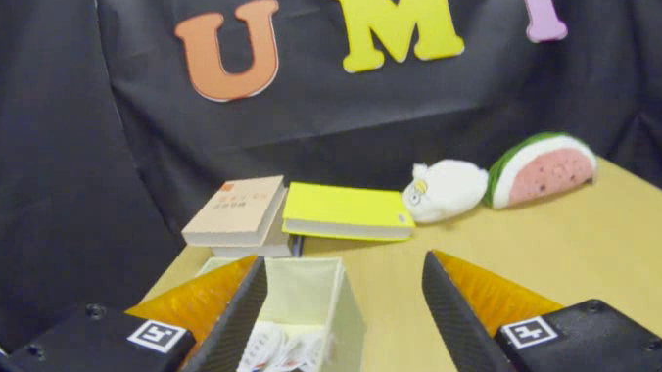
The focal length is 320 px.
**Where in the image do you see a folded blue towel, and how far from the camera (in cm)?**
not found

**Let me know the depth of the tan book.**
about 66.0 cm

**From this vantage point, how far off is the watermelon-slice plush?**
about 58.7 cm

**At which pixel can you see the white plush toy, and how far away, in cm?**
(446,190), 63.7 cm

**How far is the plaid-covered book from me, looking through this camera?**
not in the image

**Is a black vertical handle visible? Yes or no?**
no

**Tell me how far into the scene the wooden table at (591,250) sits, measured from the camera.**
about 41.0 cm

